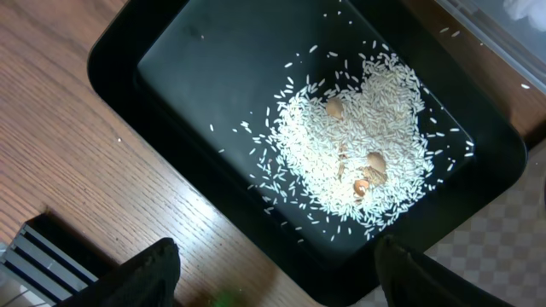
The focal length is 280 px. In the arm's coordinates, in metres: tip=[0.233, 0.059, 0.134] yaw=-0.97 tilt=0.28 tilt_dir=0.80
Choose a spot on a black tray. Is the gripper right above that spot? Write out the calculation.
Black tray: at (207, 77)
Spot straight below the gripper: (283, 163)
Gap right in the picture ~ -0.063 m
Gap up in the picture ~ 0.070 m
Picture right, in the arm's axes = (cos(yaw), sin(yaw)) = (cos(-0.97), sin(-0.97)) = (0.565, -0.825)
Picture up, in the arm's axes = (-sin(yaw), cos(yaw)) = (0.825, 0.565)
Move = gap right * picture right + gap up * picture up = -0.063 * (0.565, -0.825) + 0.070 * (0.825, 0.565) = (0.022, 0.092) m
New position = tip + move = (0.233, 0.059) + (0.022, 0.092) = (0.255, 0.151) m
Length of the move = sqrt(0.022**2 + 0.092**2) = 0.095 m
Lined up (within 0.02 m)? 0.095 >= 0.02, so no
